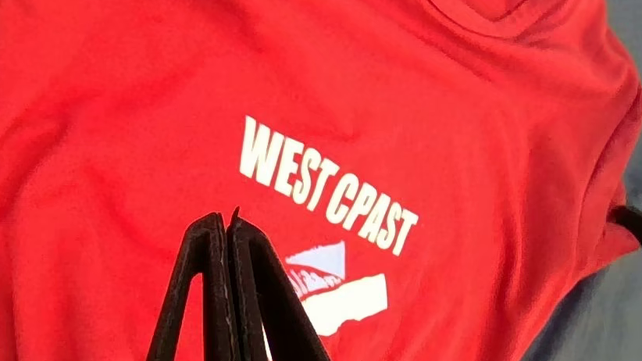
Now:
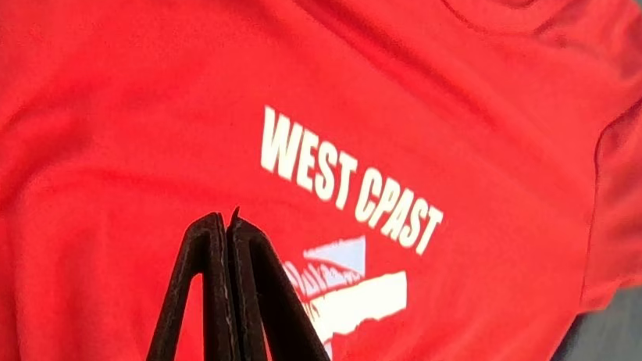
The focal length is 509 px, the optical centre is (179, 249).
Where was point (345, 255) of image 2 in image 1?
[325, 259]
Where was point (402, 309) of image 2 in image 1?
[382, 311]
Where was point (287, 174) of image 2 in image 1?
[265, 180]
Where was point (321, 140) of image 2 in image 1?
[305, 146]
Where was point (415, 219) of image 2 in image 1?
[391, 222]
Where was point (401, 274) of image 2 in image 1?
[380, 276]
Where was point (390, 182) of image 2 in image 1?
[366, 186]
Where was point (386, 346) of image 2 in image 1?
[368, 347]
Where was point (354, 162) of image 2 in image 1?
[335, 167]
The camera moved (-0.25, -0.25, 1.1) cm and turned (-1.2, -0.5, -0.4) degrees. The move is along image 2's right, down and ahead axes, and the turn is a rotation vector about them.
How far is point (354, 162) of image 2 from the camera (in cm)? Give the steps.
Same point in image 1: (335, 167)
Lens distortion: small
With the camera's turn undone = (335, 167) rotated by (1.2, 0.5, 0.4) degrees = (341, 157)
Disparity in x = 341 - 354 = -13 px
Pixels from centre = 341 - 179 = 162 px
Depth = (focal length * move right - pixels from centre * move ahead) / disparity = (509 * (-0.25) - 162 * 1.1) / (-13) = (-127.25 - 178.2) / (-13) = -305.45 / (-13) = 23.5 cm
